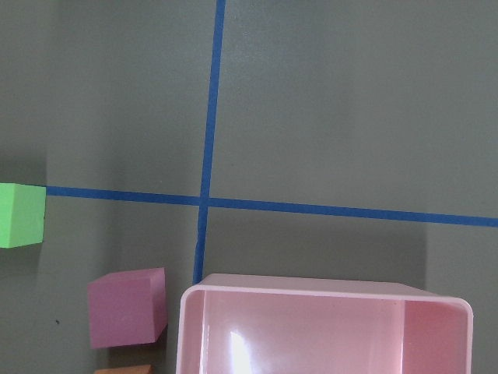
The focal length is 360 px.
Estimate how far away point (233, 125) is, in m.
0.412
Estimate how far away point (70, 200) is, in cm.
40.1
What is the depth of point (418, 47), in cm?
42.4
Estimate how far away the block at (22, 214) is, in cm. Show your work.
True size ≈ 6.0 cm
Edges: (22, 185), (22, 245)
Apparent size = 245 - 185 = 60 px
Depth = focal length · true size / apparent size = 360 · 6.0 / 60 = 36.0 cm
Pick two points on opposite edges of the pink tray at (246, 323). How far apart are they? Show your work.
True size ≈ 24.8 cm
Edges: (180, 324), (471, 324)
Apparent size = 471 - 180 = 291 px
